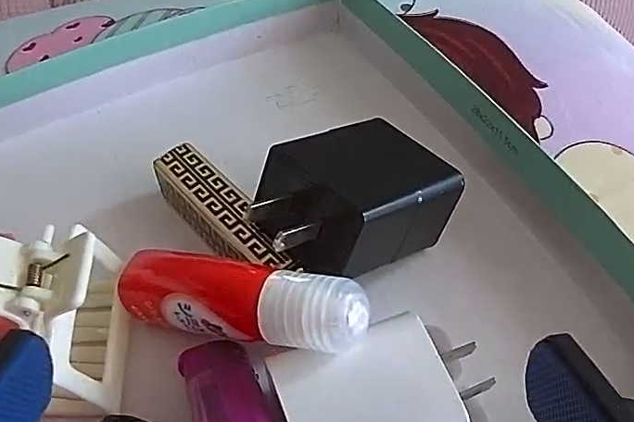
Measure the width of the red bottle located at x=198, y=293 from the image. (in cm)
I'd put it at 2.0 cm.
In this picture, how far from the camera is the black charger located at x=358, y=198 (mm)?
Estimated at 147 mm.
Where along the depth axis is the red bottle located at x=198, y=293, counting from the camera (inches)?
Maybe 5.7 in.
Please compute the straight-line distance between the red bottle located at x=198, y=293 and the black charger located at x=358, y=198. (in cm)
Approximately 4.8 cm.
